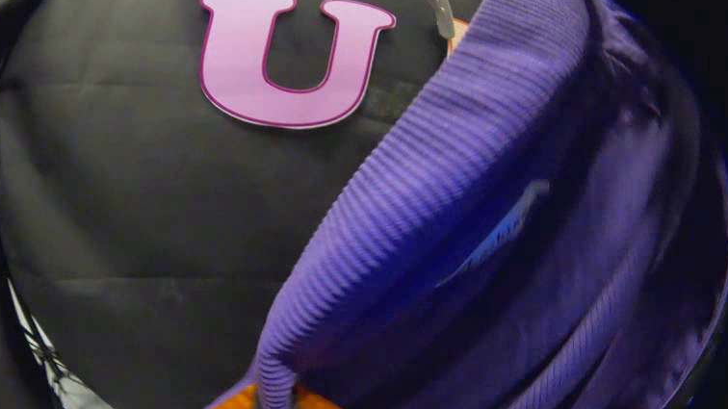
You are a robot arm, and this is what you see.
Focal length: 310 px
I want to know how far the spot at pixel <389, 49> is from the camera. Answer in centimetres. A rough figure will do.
~46 centimetres

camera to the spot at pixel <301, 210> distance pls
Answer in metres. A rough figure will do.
~0.49 metres

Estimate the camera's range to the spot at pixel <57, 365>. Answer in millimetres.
~347 millimetres

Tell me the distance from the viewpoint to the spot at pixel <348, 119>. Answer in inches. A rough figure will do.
~19 inches

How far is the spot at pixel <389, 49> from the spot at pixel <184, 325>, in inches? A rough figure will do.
~26 inches

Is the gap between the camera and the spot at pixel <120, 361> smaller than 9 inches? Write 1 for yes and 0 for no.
0

